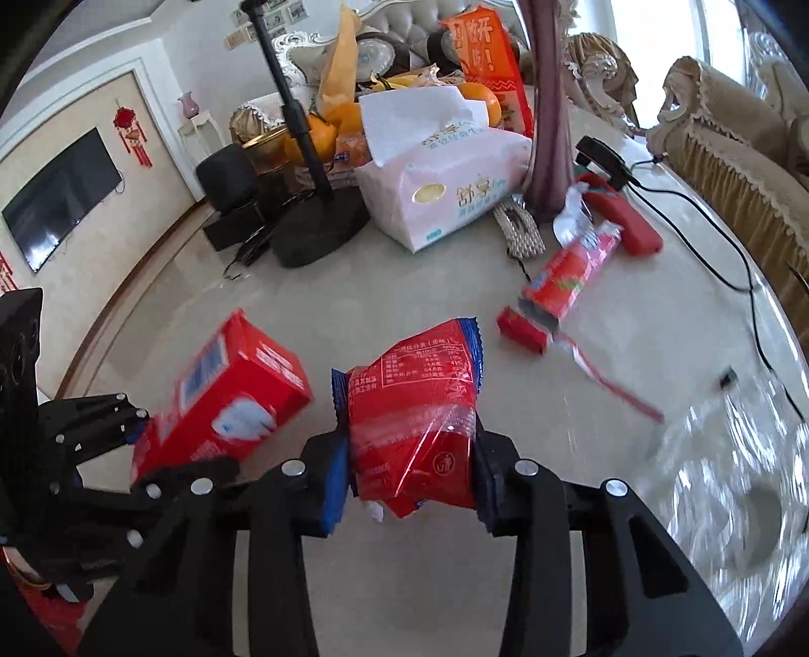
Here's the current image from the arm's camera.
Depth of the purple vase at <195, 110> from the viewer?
About 195.2 cm.
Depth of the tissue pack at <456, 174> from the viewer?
About 20.4 cm.
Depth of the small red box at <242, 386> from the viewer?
About 10.7 cm.
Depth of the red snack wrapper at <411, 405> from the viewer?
About 9.4 cm.
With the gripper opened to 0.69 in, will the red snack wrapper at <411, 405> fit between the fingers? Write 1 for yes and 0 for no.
0
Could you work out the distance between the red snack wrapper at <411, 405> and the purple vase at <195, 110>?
About 363.8 cm.
